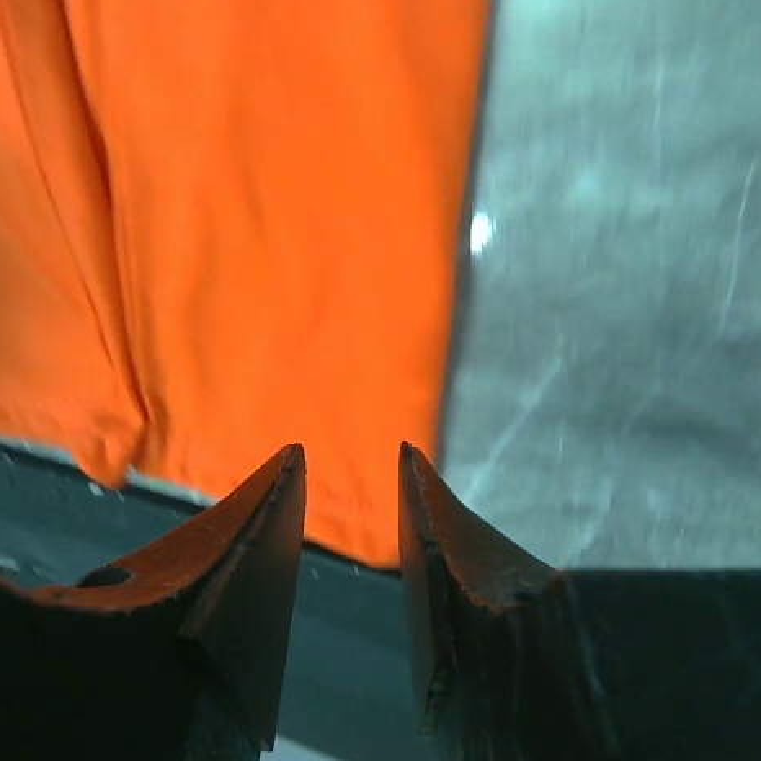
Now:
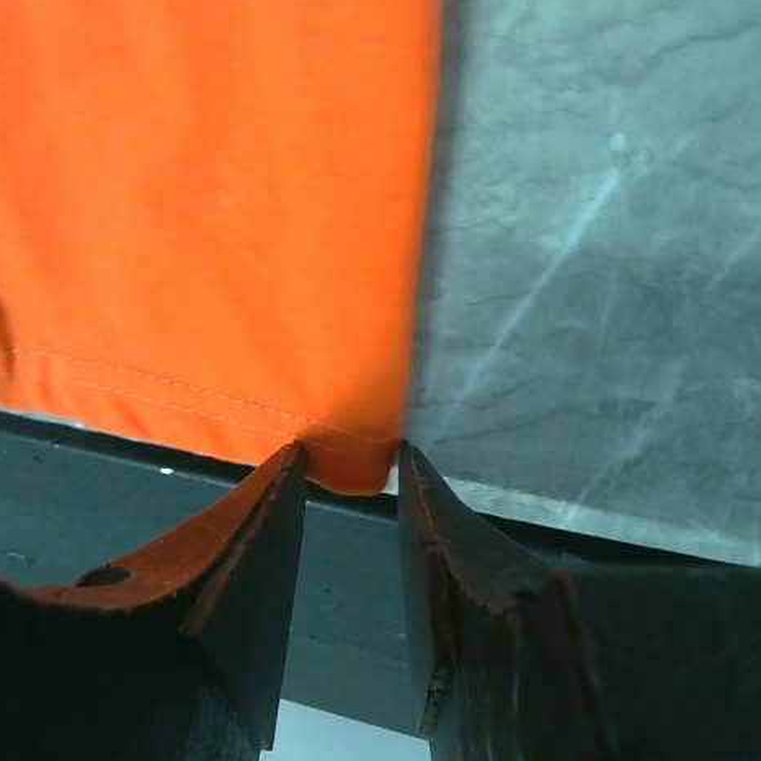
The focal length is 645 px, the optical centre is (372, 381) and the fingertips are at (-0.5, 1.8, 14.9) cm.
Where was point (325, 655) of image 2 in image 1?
[348, 703]
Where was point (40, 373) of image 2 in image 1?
[181, 456]
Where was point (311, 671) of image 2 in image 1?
[334, 719]
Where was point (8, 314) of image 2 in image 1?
[169, 414]
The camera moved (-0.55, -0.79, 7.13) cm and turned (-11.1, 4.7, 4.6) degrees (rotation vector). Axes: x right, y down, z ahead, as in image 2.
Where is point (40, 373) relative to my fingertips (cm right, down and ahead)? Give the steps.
Match in image 1: (181, 456)
Lens distortion: small
Without the rotation = (181, 456) rotated by (11.1, -4.7, -4.6) degrees = (125, 349)
Parallax in x = 125 - 40 = 85 px
Pixels from centre = 125 - 372 = -247 px
Depth = (focal length × move right - pixels from centre × move ahead) / parallax = (645 × (-0.55) - (-247) × 7.13) / 85 = (-354.75 - (-1761.11)) / 85 = 1406.36 / 85 = 16.5 cm
Right of the camera = (x - centre x) × depth / focal length = (40 - 372) × 16.5 / 645 = -8.5 cm
Down from the camera = (y - centre y) × depth / focal length = (373 - 381) × 16.5 / 645 = -0.2 cm
From the fingertips = (right, down, depth) - fingertips = (-8.5, -0.2, 16.5) - (-0.5, 1.8, 14.9) = (-8.0, -2.0, 1.6) cm
Would the fingertips close on that exact spot? no
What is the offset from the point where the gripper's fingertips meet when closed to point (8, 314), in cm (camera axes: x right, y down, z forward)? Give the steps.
Match in image 1: (169, 414)
Lens distortion: small
Without the rotation = (169, 414) rotated by (11.1, -4.7, -4.6) degrees = (106, 307)
Parallax in x = 106 - 8 = 98 px
Pixels from centre = 106 - 372 = -266 px
Depth = (focal length × move right - pixels from centre × move ahead) / parallax = (645 × (-0.55) - (-266) × 7.13) / 98 = (-354.75 - (-1896.58)) / 98 = 1541.83 / 98 = 15.7 cm
Right of the camera = (x - centre x) × depth / focal length = (8 - 372) × 15.7 / 645 = -8.9 cm
Down from the camera = (y - centre y) × depth / focal length = (314 - 381) × 15.7 / 645 = -1.6 cm
From the fingertips = (right, down, depth) - fingertips = (-8.9, -1.6, 15.7) - (-0.5, 1.8, 14.9) = (-8.4, -3.4, 0.8) cm
Would the fingertips close on that exact spot? no
